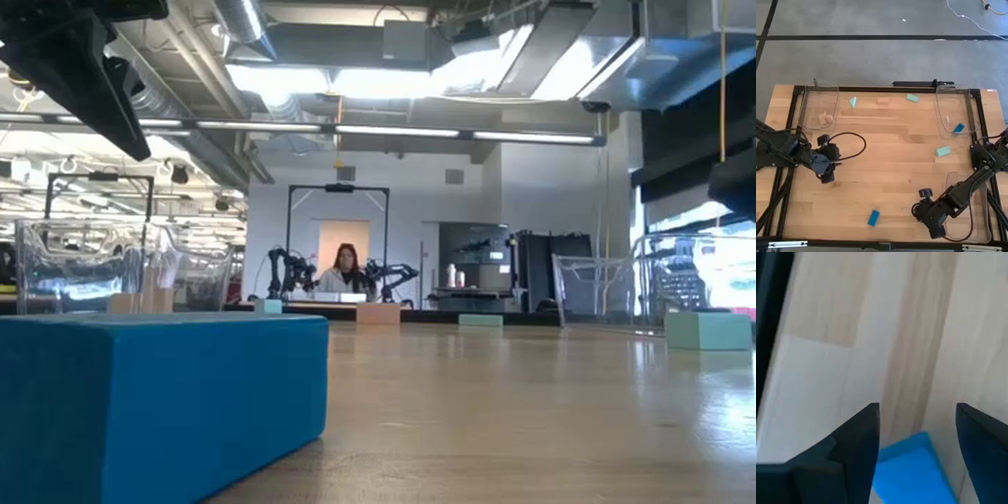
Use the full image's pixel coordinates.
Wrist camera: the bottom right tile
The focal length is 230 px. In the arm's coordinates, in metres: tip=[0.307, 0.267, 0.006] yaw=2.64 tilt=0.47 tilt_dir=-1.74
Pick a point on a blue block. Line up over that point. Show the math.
Blue block: at (909, 465)
Going straight down, the gripper lands at: (921, 411)
Offset right in the image ≈ -0.004 m
Offset up in the image ≈ -0.022 m
Image right, in the arm's axes = (cos(yaw), sin(yaw)) = (cos(2.64), sin(2.64)) = (-0.877, 0.481)
Image up, in the arm's axes = (-sin(yaw), cos(yaw)) = (-0.481, -0.877)
Move = offset right × image right + offset up × image up = -0.004 × (-0.877, 0.481) + (-0.022) × (-0.481, -0.877) = (0.014, 0.017) m
Target = tip + move = (0.307, 0.267) + (0.014, 0.017) = (0.321, 0.284) m
Length of the move = √(0.014² + 0.017²) = 0.022 m
Lined up before moving (within 0.02 m)? 0.022 ≥ 0.02, so no
